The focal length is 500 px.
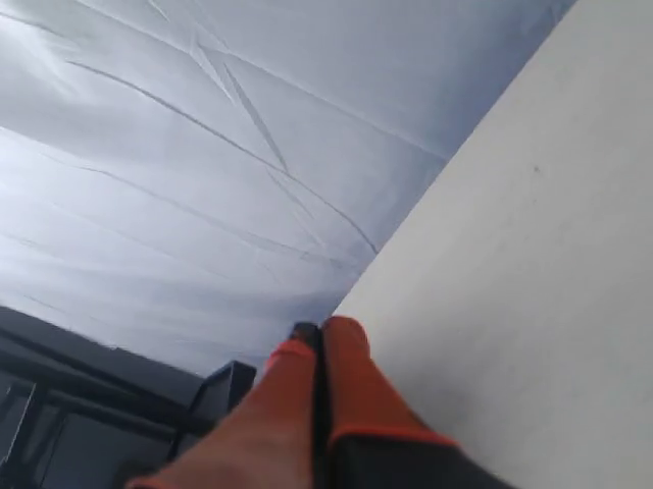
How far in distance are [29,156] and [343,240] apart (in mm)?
534

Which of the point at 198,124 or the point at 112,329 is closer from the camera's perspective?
the point at 198,124

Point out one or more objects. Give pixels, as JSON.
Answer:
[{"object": "black rack", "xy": [92, 408]}]

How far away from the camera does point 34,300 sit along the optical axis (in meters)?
1.031

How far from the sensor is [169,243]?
36.37 inches

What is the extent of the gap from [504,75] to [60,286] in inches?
35.13

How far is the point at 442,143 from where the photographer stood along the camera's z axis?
76.8 centimetres

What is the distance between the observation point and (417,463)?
64 mm

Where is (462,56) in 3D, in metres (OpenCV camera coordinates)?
(0.188, -0.230, 0.693)

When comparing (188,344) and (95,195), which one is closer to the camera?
(95,195)

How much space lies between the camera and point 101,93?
0.751 metres

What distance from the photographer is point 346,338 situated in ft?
0.336

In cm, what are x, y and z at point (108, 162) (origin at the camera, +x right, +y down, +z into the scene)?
(-35.0, -10.1, 81.9)

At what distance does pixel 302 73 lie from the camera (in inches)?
28.65

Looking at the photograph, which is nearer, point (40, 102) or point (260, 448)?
point (260, 448)

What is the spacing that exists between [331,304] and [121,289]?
1.368 ft

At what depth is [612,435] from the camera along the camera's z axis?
0.987 ft
